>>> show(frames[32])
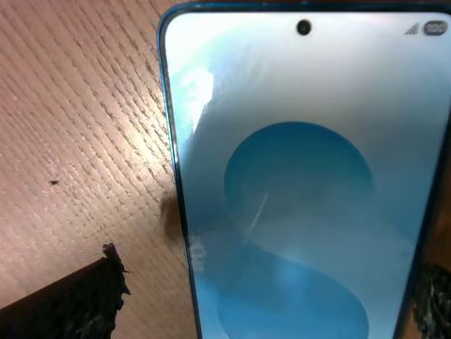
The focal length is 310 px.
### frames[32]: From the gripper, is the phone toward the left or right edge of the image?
Right

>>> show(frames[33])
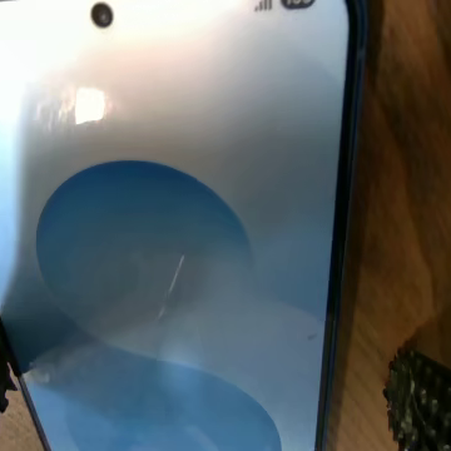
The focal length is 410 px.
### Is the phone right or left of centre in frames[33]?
Left

